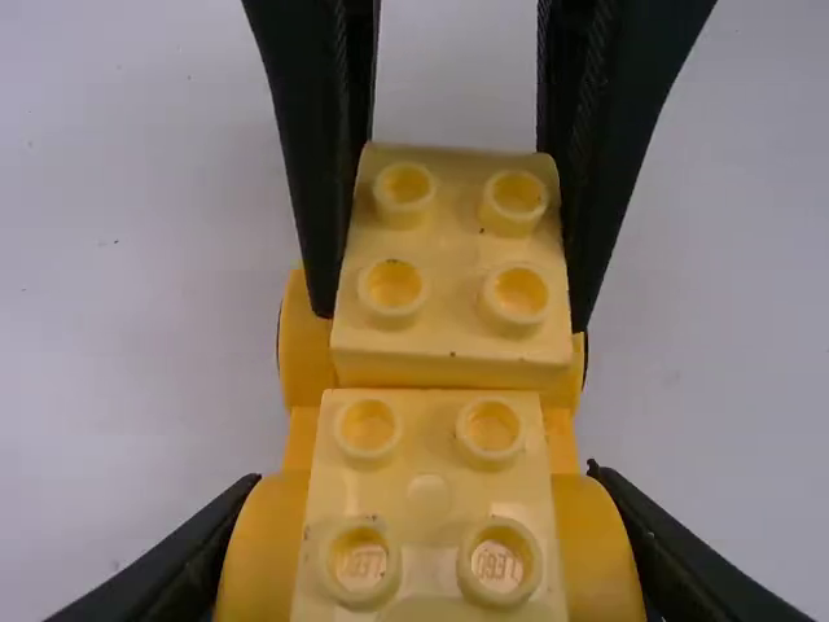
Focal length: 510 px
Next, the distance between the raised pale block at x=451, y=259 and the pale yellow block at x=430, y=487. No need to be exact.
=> 3 cm.
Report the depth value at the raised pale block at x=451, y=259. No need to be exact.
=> 7 cm.
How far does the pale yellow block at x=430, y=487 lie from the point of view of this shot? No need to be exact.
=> 6 cm.
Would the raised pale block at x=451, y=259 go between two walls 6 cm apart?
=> Yes.
